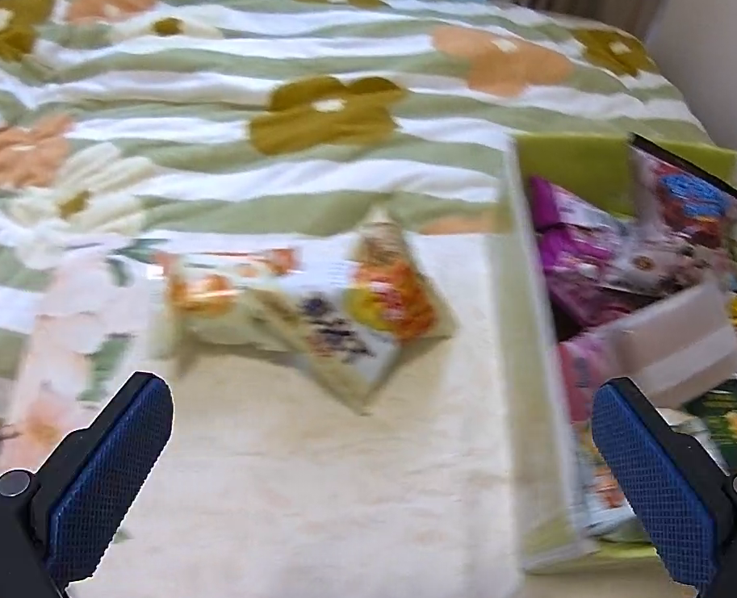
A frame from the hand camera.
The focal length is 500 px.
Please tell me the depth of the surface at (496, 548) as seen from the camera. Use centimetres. 31.1
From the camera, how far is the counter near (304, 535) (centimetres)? 31.7
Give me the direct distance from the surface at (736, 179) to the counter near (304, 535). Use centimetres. 47.3
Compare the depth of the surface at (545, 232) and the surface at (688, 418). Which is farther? surface at (545, 232)
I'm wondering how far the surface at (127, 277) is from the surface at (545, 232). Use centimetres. 37.0
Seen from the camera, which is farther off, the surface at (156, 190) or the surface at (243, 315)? surface at (156, 190)
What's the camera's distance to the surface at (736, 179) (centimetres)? 36.1
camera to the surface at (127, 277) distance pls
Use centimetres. 43.3
